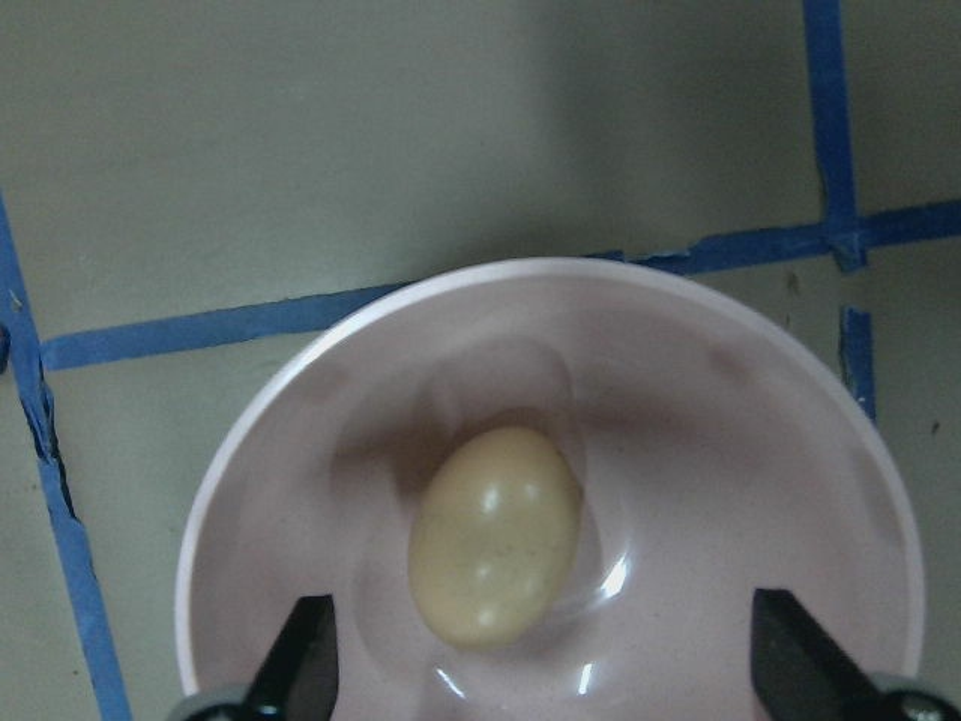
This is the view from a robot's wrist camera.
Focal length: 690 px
(1) How big is the egg seen at (496, 529) along its longest side, in centimetres? Digits only.
Solution: 5.9
(2) Quick one: depth of the egg seen at (496, 529), in centimetres? Digits only.
Solution: 17.6
(3) i wonder if the egg seen at (496, 529) is wider than 2 cm
Return a boolean.
Solution: true
